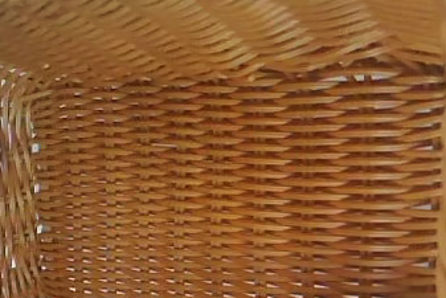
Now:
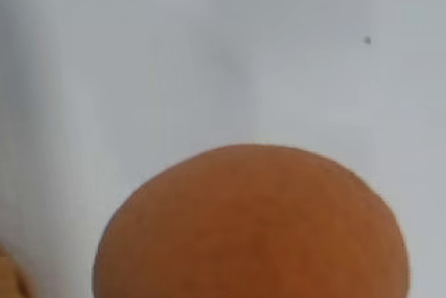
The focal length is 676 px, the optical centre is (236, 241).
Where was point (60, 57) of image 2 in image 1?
out of view
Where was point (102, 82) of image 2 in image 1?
out of view
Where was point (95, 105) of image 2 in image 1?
out of view
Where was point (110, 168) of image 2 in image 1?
out of view
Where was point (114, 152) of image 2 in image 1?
out of view
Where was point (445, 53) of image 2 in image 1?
out of view
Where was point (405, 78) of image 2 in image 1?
out of view
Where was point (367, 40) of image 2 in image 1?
out of view
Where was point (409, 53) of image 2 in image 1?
out of view
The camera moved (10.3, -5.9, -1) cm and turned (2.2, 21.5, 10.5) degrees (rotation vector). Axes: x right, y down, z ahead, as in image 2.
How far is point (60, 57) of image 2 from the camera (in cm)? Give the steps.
Same point in image 1: out of view, so can't triangulate
Depth ≈ 26.7 cm
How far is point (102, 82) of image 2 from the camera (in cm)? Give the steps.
Same point in image 1: out of view, so can't triangulate
Depth ≈ 26.4 cm
